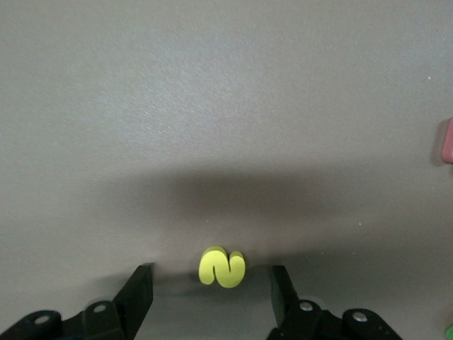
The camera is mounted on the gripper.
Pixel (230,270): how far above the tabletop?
0 millimetres
